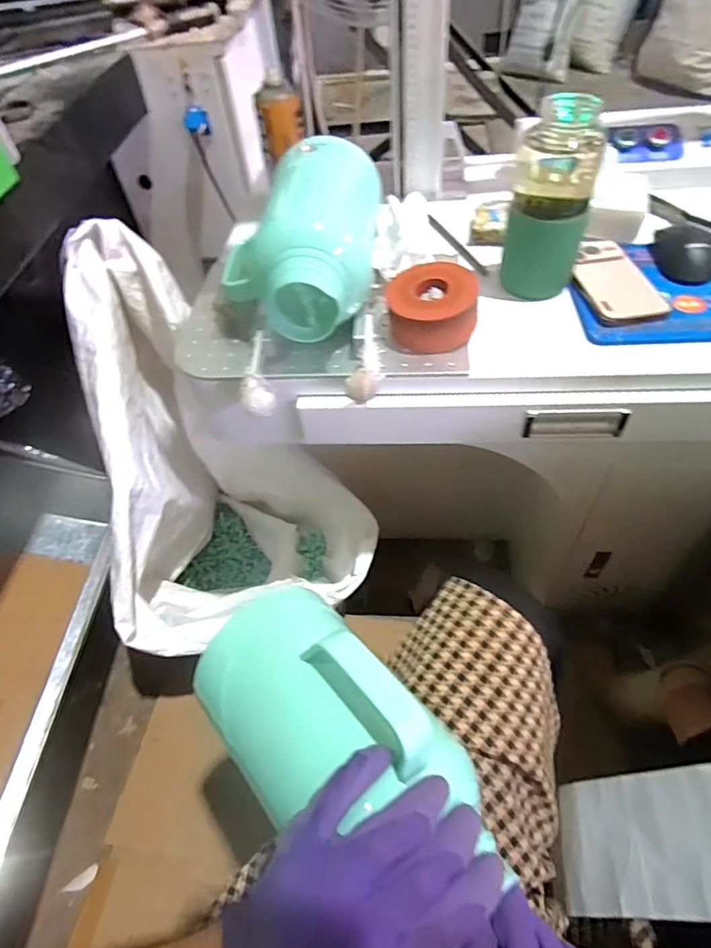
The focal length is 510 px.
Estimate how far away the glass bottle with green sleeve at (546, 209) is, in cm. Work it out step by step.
Edges: (574, 92), (526, 300)
Physical span across the view ~ 23.5 cm
Apparent span = sqrt((574 - 526)**2 + (300 - 92)**2) = 213 px
Depth = focal length * physical span / apparent span = 510 * 23.5 / 213 = 56.3 cm
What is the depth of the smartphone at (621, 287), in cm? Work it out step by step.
Edges: (583, 241), (652, 319)
Physical span across the view ~ 12.5 cm
Apparent span = sqrt((652 - 583)**2 + (319 - 241)**2) = 104 px
Depth = focal length * physical span / apparent span = 510 * 12.5 / 104 = 61.3 cm
